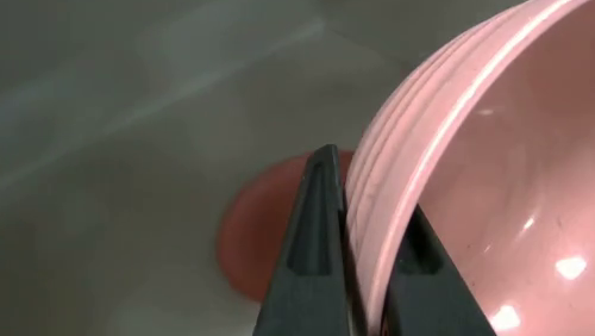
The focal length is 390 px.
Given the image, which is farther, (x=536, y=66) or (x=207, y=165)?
(x=207, y=165)

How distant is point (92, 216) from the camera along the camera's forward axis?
0.426m

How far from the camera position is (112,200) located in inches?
17.16

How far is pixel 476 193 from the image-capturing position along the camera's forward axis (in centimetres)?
15.2

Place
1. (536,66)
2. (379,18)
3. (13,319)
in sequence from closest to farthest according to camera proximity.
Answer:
1. (536,66)
2. (13,319)
3. (379,18)

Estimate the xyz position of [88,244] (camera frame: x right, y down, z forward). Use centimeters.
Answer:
(-20.8, 7.8, 40.1)

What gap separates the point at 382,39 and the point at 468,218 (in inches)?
15.17

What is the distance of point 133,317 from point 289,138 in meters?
0.238

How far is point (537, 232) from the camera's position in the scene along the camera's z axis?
157 mm

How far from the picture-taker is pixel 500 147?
0.485 feet

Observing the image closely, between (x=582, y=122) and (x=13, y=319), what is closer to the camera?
(x=582, y=122)

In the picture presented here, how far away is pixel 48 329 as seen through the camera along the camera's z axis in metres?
0.351

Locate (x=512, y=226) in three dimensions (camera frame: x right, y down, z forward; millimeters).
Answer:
(91, 25, 158)

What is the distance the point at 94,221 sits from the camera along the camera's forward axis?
0.420 metres

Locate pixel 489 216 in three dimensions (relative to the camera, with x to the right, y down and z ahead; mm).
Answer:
(80, 20, 156)

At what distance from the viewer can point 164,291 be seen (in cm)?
34.8

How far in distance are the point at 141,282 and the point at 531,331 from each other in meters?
0.318

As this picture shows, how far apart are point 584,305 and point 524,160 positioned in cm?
6.4

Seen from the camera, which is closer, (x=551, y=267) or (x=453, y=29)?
(x=551, y=267)

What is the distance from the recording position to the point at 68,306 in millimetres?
361

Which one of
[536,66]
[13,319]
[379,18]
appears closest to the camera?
[536,66]

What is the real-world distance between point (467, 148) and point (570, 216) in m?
0.056

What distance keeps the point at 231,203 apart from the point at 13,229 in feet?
0.771
